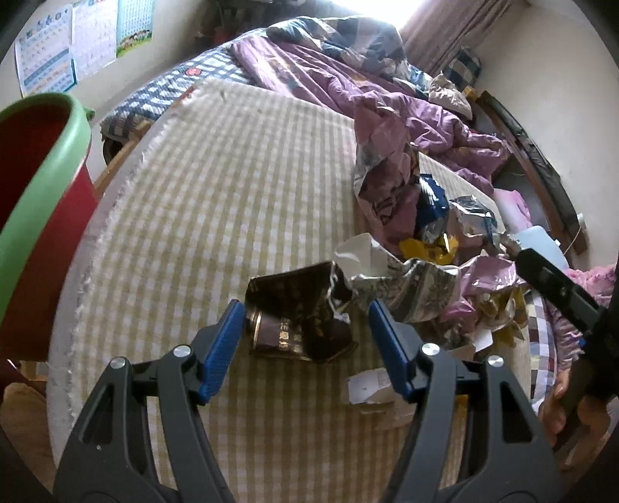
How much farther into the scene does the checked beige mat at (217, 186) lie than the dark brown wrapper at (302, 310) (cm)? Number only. 4.7
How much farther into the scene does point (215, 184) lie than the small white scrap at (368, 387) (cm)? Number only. 5.4
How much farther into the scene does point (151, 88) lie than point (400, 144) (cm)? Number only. 46.3
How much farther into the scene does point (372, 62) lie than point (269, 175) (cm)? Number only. 92.8
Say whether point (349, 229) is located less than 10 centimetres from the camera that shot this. no
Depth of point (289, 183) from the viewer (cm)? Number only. 18.9
